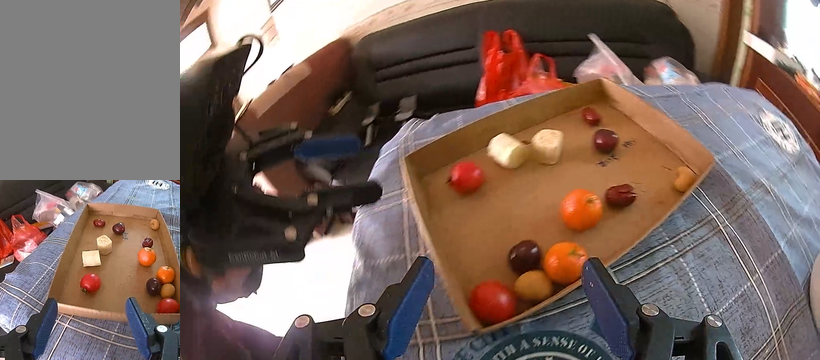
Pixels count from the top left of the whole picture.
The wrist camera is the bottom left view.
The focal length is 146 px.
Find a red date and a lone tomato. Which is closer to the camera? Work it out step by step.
Red date: at (147, 242), depth ≈ 28.7 cm
Lone tomato: at (90, 283), depth ≈ 22.2 cm
Compare the depths: 22.2 < 28.7
Answer: lone tomato
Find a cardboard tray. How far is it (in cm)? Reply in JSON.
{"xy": [71, 271], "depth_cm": 27.2}
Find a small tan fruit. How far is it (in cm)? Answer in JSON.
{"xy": [154, 224], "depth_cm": 33.1}
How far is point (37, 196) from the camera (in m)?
0.873
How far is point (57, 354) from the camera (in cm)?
17.2
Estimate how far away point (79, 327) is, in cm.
20.0
